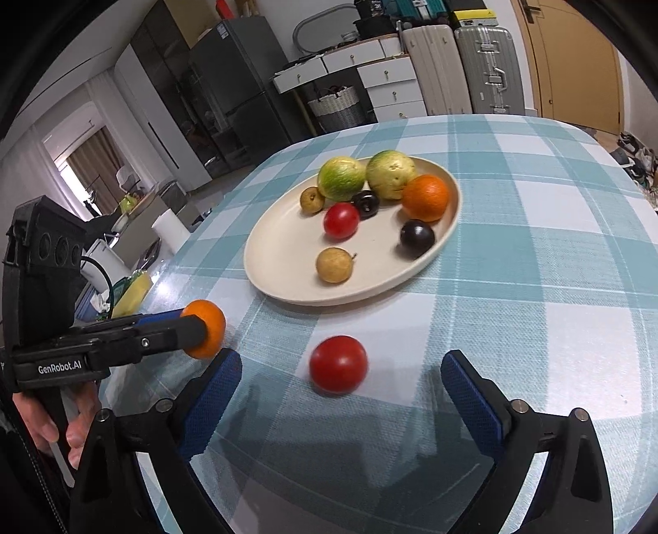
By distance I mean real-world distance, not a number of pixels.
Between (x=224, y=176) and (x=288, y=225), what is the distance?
9.455ft

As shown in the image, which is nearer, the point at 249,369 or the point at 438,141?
the point at 249,369

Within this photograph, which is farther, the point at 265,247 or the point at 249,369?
the point at 265,247

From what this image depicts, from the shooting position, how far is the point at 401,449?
104 millimetres

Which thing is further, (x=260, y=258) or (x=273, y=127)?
(x=273, y=127)

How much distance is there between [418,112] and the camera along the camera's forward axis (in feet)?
4.158

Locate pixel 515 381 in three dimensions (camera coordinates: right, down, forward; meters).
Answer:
(0.091, 0.050, 0.102)

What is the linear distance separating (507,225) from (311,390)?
189 millimetres

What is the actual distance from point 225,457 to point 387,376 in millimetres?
123

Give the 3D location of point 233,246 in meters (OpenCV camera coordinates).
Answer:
(-0.137, -0.049, 0.301)

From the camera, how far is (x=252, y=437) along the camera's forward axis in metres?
0.133

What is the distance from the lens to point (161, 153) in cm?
229.6

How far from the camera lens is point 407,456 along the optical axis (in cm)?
10.1

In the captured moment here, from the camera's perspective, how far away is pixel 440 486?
84 millimetres

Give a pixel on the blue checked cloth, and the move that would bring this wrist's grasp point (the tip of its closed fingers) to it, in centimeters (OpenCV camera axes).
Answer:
(534, 287), offset (12.3, -3.5, -0.2)

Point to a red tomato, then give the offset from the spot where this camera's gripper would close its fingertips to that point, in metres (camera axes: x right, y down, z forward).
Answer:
(338, 364), offset (-0.002, 0.003, -0.008)

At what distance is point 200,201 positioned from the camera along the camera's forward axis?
233.8cm

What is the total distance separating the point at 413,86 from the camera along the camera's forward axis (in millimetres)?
1123

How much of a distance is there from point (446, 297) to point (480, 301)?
23 mm
